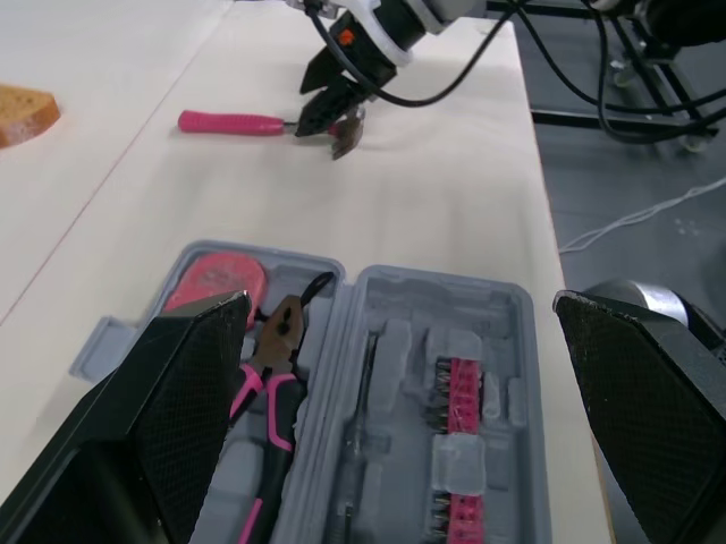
depth of point (380, 231)
=> 35.7cm
Measure how much further back point (326, 124) is relative to point (403, 415).
=> 14.9cm
How far back from the lens is point (481, 159)?
=> 42.5cm
Distance of point (403, 415) relative to point (380, 231)?
=> 15.2cm
Point (453, 427) and point (484, 238): which of them is farther from the lens?
=> Point (484, 238)
I want to know how far point (255, 491) is from the camera.
=> 22.9cm
